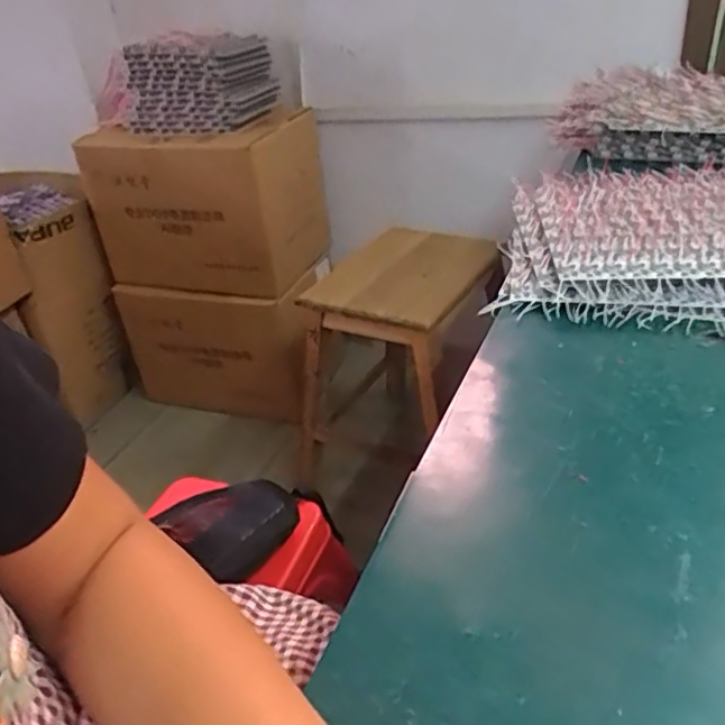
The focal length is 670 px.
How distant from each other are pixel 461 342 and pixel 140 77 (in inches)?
35.18

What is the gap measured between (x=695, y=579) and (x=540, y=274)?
0.367 metres

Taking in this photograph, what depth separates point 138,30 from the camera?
63.71 inches

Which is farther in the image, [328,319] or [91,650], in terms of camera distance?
[328,319]

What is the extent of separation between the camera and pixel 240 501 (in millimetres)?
880

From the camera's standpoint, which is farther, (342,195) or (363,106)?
(342,195)

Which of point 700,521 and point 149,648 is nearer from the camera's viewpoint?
point 149,648

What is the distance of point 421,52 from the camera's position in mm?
1458

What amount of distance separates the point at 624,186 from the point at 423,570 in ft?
1.953

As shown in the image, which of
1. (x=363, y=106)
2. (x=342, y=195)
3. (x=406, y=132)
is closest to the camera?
(x=363, y=106)

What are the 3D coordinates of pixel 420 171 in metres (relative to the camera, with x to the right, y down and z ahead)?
(0.154, -0.509, 1.779)

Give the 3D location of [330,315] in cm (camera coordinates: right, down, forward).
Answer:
(-5.7, -8.3, 119.6)

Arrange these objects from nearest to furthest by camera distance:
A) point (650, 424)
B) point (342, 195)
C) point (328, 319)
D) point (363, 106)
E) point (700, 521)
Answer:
point (700, 521)
point (650, 424)
point (328, 319)
point (363, 106)
point (342, 195)

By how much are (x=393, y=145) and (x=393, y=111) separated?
282 mm

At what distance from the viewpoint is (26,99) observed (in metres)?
1.561

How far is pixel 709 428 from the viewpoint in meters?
0.502

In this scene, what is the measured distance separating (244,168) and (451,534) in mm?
1118

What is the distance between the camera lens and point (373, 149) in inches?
72.68

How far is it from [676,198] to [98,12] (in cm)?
147.7

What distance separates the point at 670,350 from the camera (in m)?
0.604

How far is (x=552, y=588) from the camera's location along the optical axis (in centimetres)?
39.4

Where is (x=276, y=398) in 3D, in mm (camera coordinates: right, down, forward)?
(-205, 87, 1594)

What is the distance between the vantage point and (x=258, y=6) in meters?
1.453
